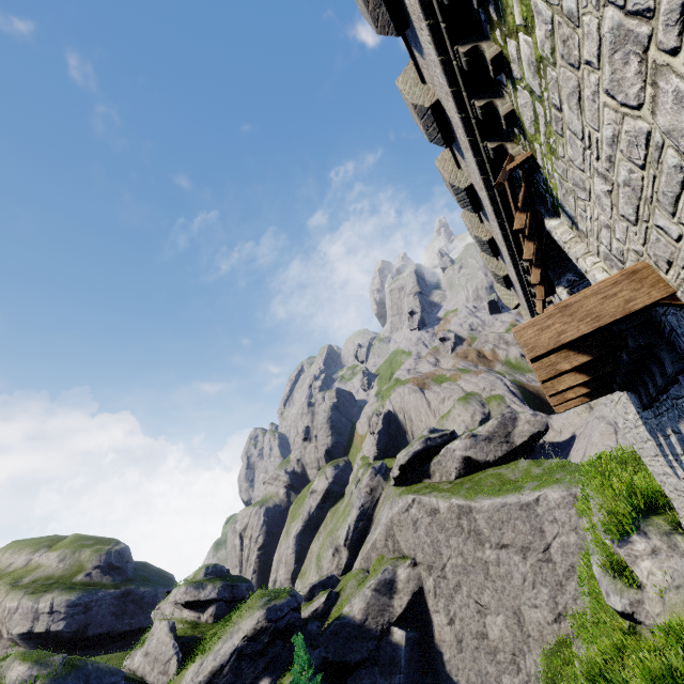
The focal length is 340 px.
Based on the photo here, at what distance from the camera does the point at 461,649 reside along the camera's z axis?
31.7 metres

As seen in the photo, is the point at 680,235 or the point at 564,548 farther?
the point at 564,548

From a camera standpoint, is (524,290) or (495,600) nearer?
(524,290)

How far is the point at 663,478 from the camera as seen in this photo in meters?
11.3

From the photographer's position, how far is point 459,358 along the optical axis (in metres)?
79.1

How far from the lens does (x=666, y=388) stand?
20.3 ft

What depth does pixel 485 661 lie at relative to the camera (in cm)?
2978

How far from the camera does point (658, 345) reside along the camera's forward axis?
200 inches

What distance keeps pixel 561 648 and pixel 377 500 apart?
3028 centimetres

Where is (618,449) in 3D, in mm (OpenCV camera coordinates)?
(18100, 7037, 22406)

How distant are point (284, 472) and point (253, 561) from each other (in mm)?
18596

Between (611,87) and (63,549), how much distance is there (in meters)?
74.9

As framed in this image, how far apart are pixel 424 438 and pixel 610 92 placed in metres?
42.3

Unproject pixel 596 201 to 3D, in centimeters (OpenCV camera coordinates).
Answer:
(356, -196, 477)

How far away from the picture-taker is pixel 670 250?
3809 mm

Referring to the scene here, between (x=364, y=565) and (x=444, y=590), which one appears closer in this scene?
(x=444, y=590)

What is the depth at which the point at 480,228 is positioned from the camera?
42.7ft

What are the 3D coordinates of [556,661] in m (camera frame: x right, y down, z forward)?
(13.64, 20.30, 21.77)

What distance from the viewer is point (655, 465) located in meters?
11.3

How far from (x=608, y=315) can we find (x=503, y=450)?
4019cm

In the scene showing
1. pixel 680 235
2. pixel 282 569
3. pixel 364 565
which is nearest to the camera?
pixel 680 235

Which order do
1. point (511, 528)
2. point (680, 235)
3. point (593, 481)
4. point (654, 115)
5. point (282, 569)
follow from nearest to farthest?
point (654, 115) → point (680, 235) → point (593, 481) → point (511, 528) → point (282, 569)

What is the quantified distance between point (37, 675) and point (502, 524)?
123 ft
